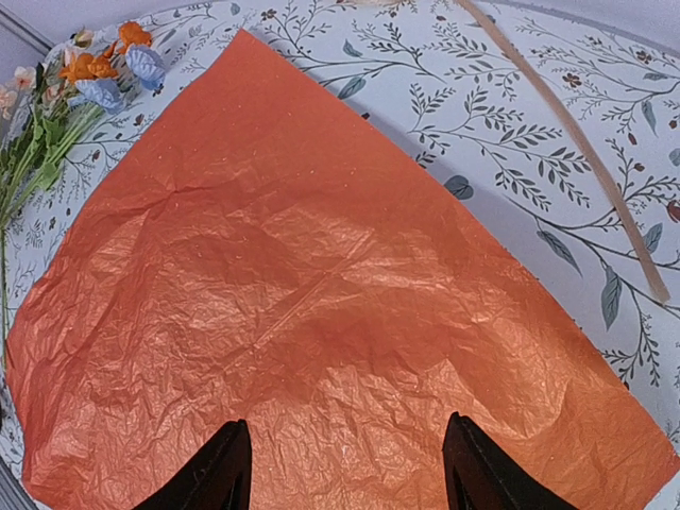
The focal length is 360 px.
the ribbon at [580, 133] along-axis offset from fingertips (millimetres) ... 167
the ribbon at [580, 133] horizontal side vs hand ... right
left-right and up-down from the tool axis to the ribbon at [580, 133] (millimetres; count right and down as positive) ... (172, -75)
